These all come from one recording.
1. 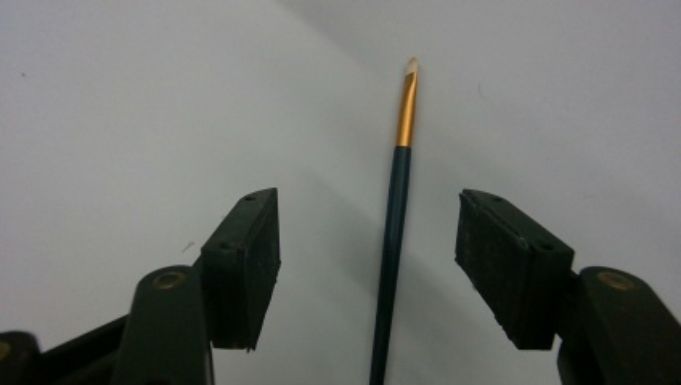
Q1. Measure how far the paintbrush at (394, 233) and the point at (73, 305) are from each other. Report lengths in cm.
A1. They're about 13.8 cm apart.

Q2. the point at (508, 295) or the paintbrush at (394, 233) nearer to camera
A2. I'd say the point at (508, 295).

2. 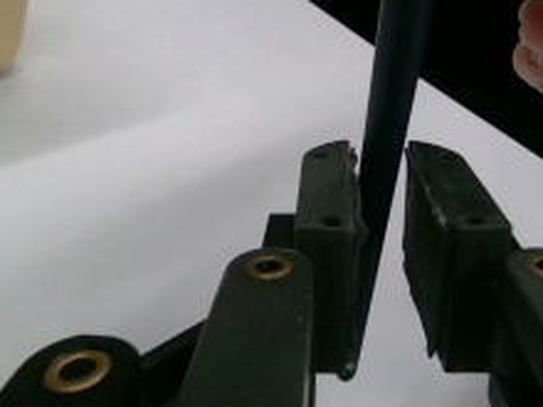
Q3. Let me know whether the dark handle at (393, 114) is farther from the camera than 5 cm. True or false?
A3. true

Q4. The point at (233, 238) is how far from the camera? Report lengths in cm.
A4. Maybe 24.1 cm.

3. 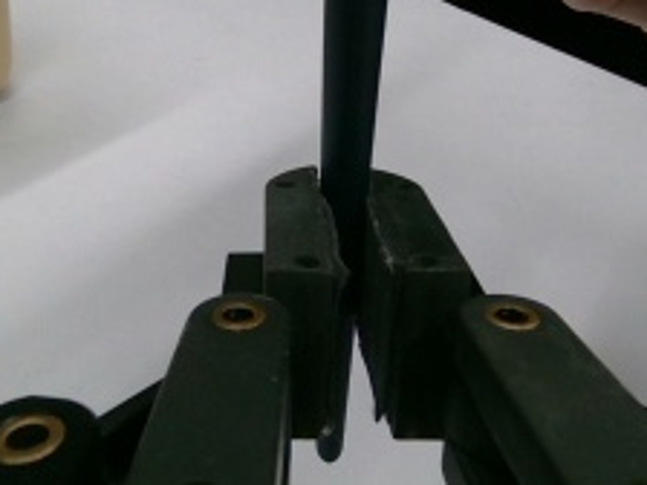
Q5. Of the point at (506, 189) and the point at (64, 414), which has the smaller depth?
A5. The point at (64, 414), it seems.

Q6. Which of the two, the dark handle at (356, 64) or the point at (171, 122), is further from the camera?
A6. I think the point at (171, 122).

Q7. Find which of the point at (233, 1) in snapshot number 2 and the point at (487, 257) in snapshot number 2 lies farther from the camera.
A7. That would be the point at (233, 1) in snapshot number 2.

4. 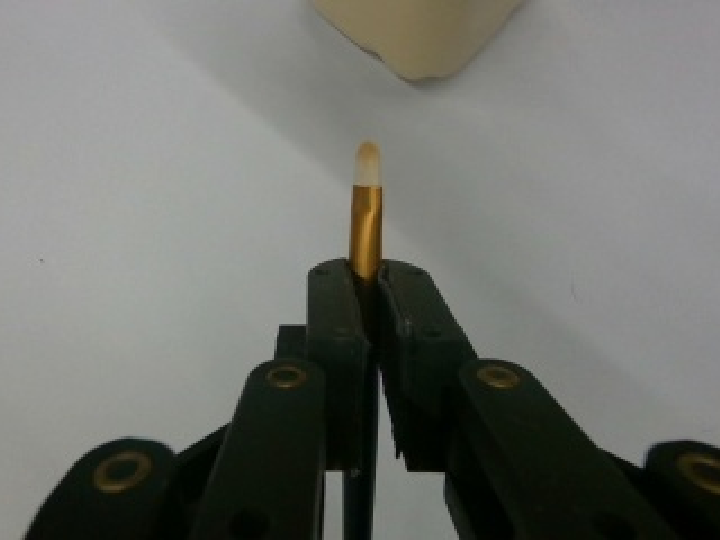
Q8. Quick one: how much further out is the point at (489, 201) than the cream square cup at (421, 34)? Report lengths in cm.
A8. The gap is 3.0 cm.

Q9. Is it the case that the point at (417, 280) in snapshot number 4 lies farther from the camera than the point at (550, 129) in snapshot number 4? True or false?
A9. false

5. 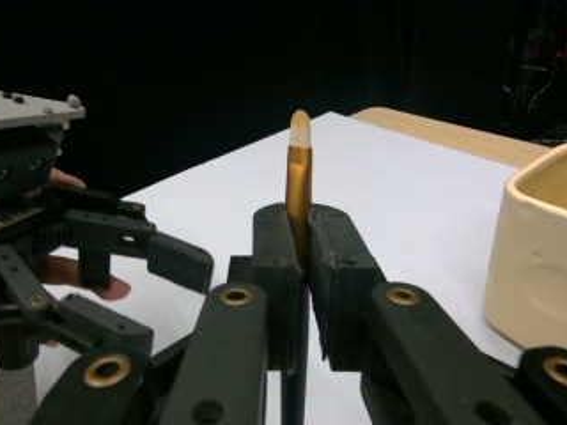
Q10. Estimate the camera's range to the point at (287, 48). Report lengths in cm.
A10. Estimated at 146.6 cm.

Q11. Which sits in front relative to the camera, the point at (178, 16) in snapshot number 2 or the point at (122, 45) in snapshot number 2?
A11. It looks like the point at (122, 45) in snapshot number 2 is nearer.

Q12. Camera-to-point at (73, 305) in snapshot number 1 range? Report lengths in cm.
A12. Around 14.5 cm.

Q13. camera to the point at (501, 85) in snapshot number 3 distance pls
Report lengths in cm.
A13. The depth is 39.0 cm.

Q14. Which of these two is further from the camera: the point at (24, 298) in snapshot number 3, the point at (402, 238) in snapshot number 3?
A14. The point at (24, 298) in snapshot number 3 sits farther back.

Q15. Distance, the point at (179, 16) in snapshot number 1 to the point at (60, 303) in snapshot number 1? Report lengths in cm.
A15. 14.0 cm

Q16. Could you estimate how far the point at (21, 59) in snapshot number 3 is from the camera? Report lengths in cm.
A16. 29.2 cm from the camera.

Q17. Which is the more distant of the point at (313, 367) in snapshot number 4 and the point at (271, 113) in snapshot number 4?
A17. The point at (271, 113) in snapshot number 4 is deeper.

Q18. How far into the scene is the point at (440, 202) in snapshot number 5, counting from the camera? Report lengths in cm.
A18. Estimated at 39.7 cm.

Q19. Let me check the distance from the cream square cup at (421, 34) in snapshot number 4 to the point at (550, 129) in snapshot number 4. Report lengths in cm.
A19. Roughly 6.8 cm in a straight line.

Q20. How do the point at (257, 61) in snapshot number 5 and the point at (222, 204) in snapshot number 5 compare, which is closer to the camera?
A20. the point at (222, 204) in snapshot number 5

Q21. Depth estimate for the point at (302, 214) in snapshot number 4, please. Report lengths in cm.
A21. 19.7 cm, roughly.

